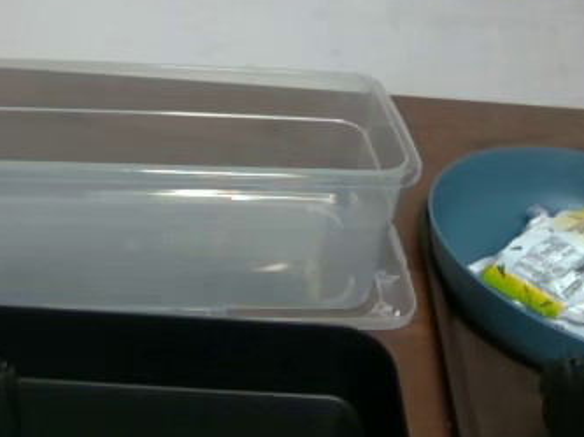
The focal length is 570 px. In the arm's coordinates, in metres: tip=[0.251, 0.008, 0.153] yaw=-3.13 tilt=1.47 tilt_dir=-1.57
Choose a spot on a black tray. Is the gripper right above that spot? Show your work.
Black tray: at (181, 408)
Spot straight below the gripper: below the picture
Error right in the picture ≈ -0.035 m
Error up in the picture ≈ 0.117 m
Picture right, in the arm's axes = (cos(yaw), sin(yaw)) = (cos(-3.13), sin(-3.13)) = (-1.000, -0.012)
Picture up, in the arm's axes = (-sin(yaw), cos(yaw)) = (0.012, -1.000)
Move = error right * picture right + error up * picture up = -0.035 * (-1.000, -0.012) + 0.117 * (0.012, -1.000) = (0.036, -0.117) m
Target = tip + move = (0.251, 0.008) + (0.036, -0.117) = (0.287, -0.109) m
Distance to move = sqrt(0.036^2 + (-0.117)^2) = 0.122 m
Lined up (within 0.02 m)? 0.122 >= 0.02, so no
